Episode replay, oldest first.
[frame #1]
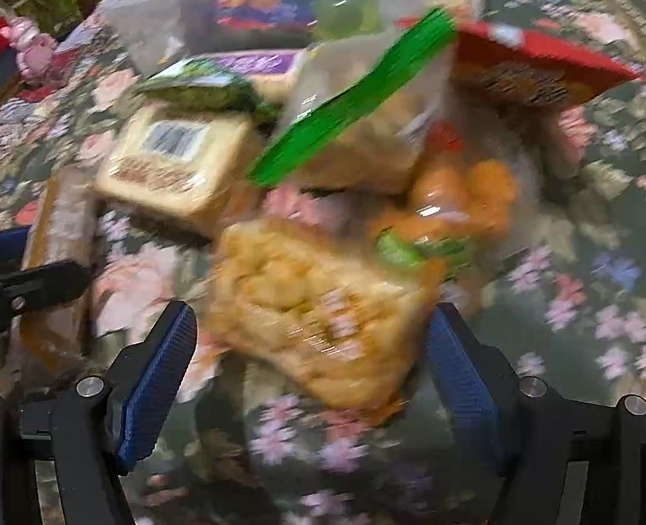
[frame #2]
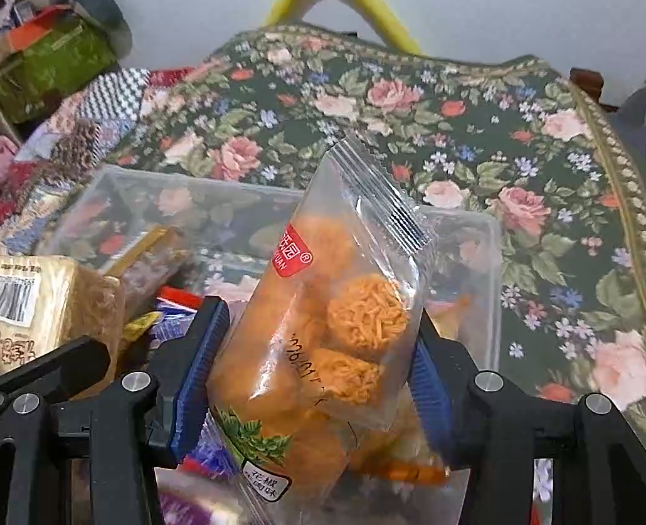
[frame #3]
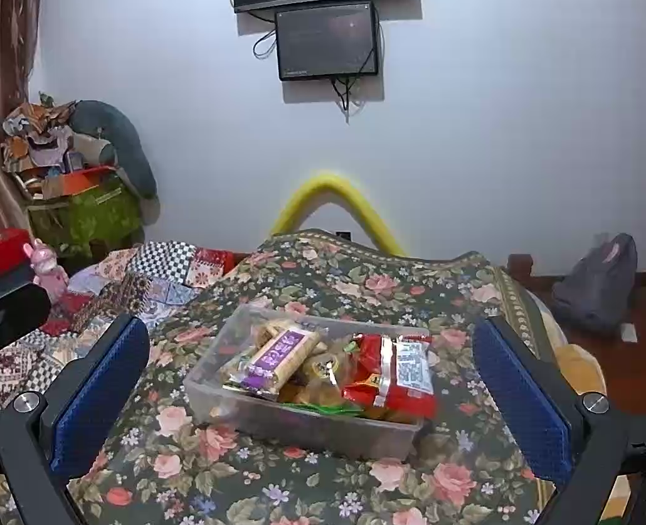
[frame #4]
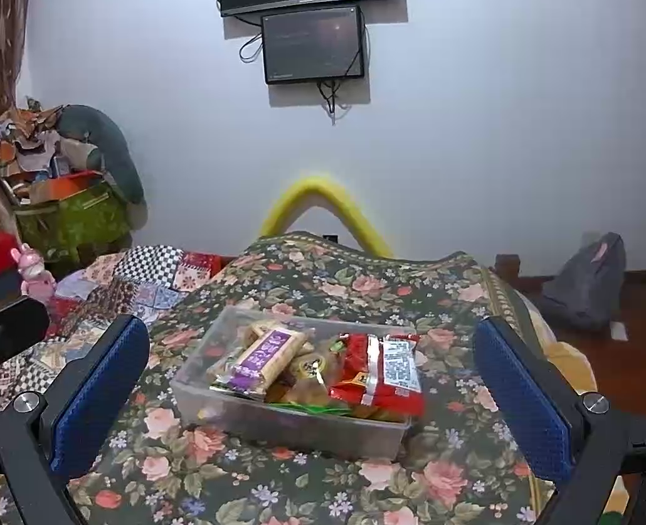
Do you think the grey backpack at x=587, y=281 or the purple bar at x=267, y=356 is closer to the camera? purple bar
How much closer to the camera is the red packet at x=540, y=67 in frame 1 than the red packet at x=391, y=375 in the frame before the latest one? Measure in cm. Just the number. 27.2
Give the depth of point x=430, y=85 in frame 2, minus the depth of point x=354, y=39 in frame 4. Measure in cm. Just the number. -81.9
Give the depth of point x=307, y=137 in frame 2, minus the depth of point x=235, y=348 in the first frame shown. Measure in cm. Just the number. 21.8
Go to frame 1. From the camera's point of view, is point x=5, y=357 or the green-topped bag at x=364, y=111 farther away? point x=5, y=357
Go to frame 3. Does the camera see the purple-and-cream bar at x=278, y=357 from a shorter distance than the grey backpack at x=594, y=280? Yes.
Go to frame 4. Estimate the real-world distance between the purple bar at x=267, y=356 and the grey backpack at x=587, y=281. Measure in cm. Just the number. 138.8
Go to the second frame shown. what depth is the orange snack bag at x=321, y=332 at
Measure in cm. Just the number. 8.8
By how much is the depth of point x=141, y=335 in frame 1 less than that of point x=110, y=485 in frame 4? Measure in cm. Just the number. 17.4
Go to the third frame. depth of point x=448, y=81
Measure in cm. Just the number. 133.3
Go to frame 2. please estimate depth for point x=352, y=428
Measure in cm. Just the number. 8.8
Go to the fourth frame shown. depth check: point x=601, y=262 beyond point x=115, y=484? Yes.
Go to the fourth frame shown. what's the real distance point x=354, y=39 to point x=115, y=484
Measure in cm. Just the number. 146.0
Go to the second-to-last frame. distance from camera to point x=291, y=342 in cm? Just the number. 41.8
